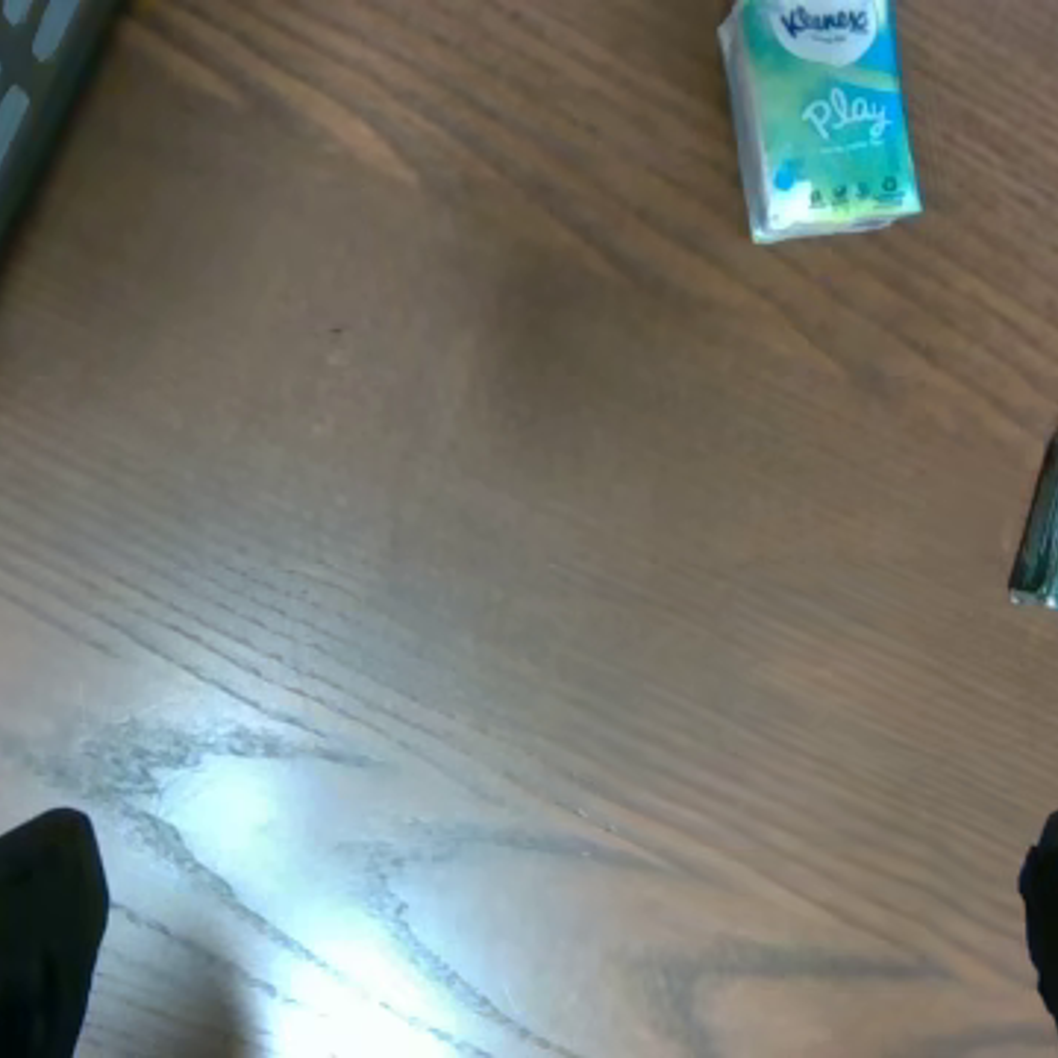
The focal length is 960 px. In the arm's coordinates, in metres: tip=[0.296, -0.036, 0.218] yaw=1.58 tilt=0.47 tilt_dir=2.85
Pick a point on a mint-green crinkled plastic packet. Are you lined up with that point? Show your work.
Mint-green crinkled plastic packet: pixel (827, 163)
Going straight down, the gripper lands at: (454, 623)
Error right in the image ≈ 0.114 m
Error up in the image ≈ 0.148 m
Image right, in the arm's axes = (cos(yaw), sin(yaw)) = (cos(1.58), sin(1.58)) = (-0.009, 1.000)
Image up, in the arm's axes = (-sin(yaw), cos(yaw)) = (-1.000, -0.009)
Move = error right × image right + error up × image up = 0.114 × (-0.009, 1.000) + 0.148 × (-1.000, -0.009) = (-0.149, 0.113) m
New position = tip + move = (0.296, -0.036) + (-0.149, 0.113) = (0.147, 0.077) m
Distance to move = √((-0.149)² + 0.113²) = 0.187 m
Lined up (within 0.02 m)? 0.187 ≥ 0.02, so no
